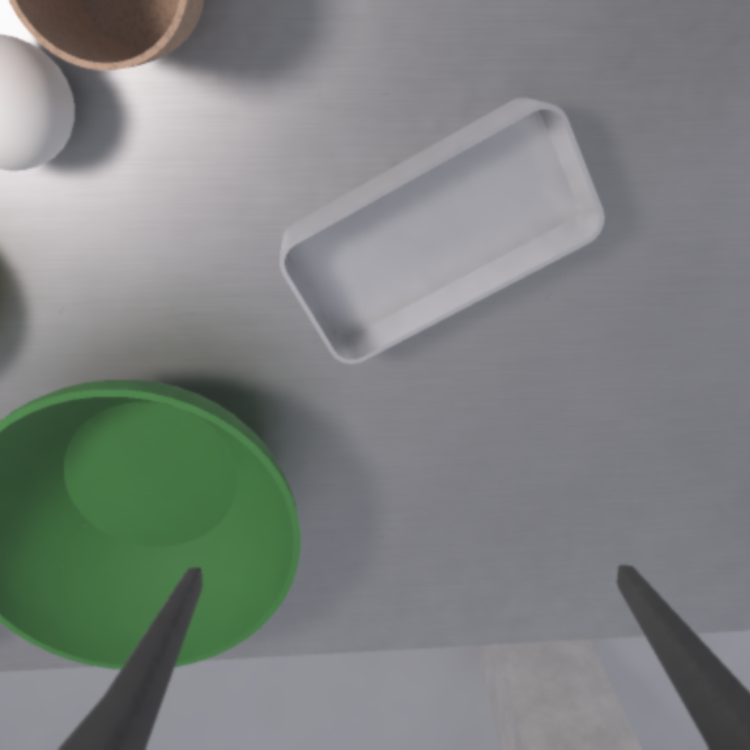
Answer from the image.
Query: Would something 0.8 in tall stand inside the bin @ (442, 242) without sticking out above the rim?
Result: yes
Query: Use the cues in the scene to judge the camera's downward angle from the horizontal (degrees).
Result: 65
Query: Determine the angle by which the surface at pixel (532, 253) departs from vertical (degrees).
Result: 0
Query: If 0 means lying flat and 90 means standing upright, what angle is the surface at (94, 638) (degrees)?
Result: 74
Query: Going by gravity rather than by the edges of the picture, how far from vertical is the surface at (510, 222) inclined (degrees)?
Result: 90
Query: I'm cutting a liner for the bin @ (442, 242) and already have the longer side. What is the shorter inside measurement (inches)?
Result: 2.7
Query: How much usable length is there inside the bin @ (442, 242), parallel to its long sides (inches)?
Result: 5.7
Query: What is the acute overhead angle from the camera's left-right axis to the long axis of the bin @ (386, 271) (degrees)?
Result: 28
